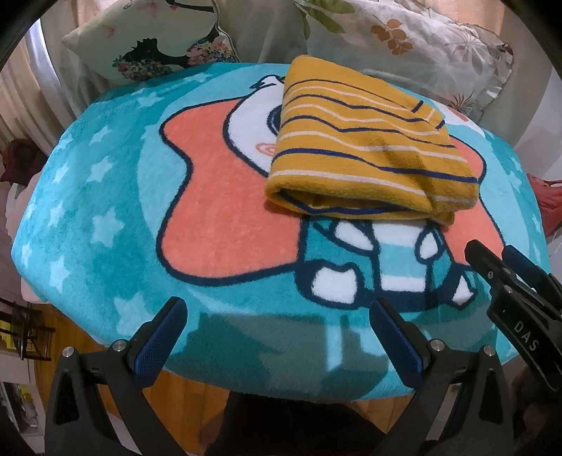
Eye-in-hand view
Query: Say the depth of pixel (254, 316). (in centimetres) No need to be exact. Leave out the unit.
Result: 16
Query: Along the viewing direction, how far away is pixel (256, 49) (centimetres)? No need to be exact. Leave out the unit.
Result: 35
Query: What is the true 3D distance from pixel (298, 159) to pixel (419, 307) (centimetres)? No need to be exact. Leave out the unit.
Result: 17
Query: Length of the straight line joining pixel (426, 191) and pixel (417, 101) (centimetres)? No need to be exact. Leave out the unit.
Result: 16
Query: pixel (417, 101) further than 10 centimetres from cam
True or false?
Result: True
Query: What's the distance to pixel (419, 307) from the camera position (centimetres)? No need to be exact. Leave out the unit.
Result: 16
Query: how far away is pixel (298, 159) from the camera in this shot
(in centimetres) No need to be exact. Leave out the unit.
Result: 16
